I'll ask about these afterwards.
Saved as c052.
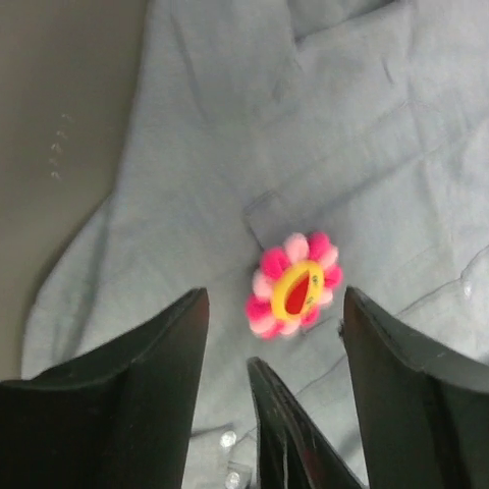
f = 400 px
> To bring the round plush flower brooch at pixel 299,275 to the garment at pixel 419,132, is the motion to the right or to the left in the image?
Right
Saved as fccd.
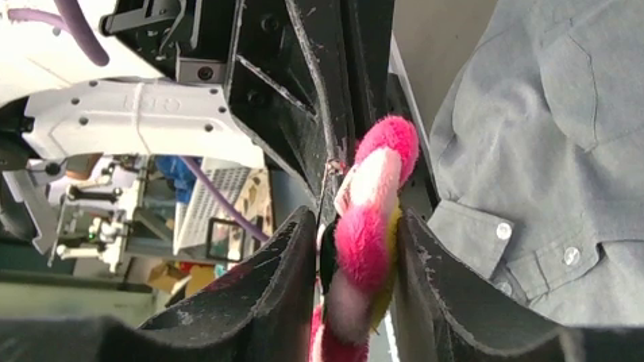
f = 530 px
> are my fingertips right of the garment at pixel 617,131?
No
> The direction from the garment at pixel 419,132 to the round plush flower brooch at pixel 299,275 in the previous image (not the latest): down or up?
Down
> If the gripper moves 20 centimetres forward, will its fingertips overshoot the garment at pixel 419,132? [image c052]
Yes
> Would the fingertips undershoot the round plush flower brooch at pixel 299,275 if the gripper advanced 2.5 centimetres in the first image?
Yes
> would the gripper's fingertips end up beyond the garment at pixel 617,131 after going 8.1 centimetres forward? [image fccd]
No
